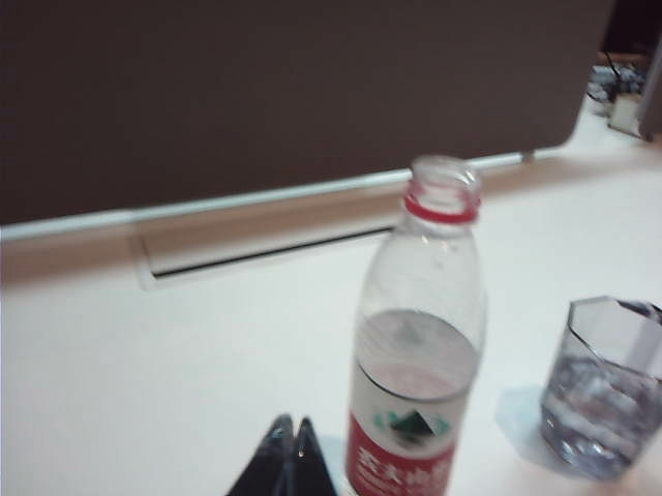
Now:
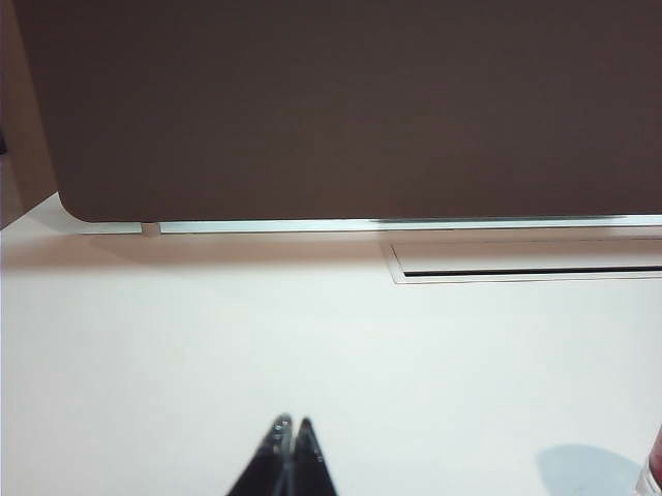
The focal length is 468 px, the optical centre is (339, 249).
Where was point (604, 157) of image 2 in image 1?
[344, 127]
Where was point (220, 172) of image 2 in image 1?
out of view
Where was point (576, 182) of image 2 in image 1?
[324, 152]
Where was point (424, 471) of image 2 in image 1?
out of view
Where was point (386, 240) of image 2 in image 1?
[138, 234]
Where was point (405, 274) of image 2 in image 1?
[155, 275]
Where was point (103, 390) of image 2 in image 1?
out of view
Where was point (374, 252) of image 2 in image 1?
[123, 252]
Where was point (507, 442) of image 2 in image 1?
[236, 453]
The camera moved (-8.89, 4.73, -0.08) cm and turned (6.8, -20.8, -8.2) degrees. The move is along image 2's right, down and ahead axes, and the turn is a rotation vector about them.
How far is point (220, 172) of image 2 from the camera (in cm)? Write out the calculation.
In image 1: out of view, so can't triangulate
Depth by eye: about 59.3 cm
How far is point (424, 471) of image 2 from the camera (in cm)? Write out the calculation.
In image 1: out of view, so can't triangulate
Depth by eye: about 29.6 cm
